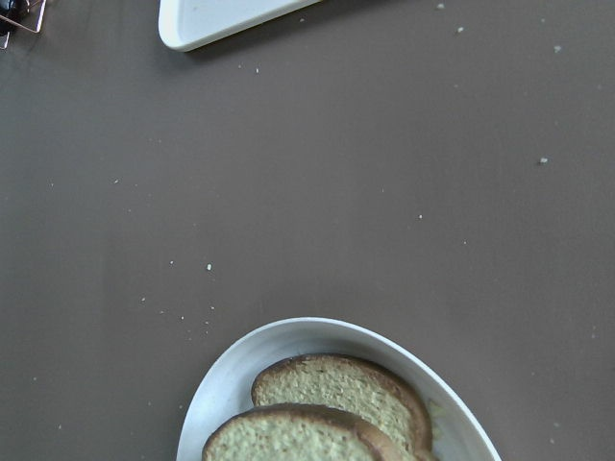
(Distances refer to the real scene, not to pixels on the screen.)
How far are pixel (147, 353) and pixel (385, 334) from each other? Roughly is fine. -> Approximately 8 in.
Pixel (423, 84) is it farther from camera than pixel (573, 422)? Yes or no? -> Yes.
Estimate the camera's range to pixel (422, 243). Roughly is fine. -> Approximately 9 in.
